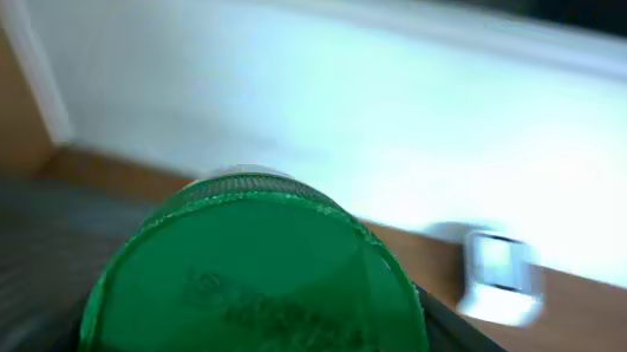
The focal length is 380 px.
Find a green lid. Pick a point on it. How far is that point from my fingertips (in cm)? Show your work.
Where the fingertips would meet: at (254, 301), depth ≈ 9.5 cm
Green lid: at (255, 288), depth ≈ 7.3 cm
Forward = object depth − fingertip depth = 7.3 − 9.5 = -2.2 cm
Right of the fingertips ≈ 0.0 cm
Down from the fingertips ≈ -1.0 cm
Total distance = √(forward² + right² + down²) = √((-2.2)² + 0.0² + (-1.0)²) = 2.4 cm
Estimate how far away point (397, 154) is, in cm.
61.0
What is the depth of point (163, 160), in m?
0.76
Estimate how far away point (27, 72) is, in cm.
64.8
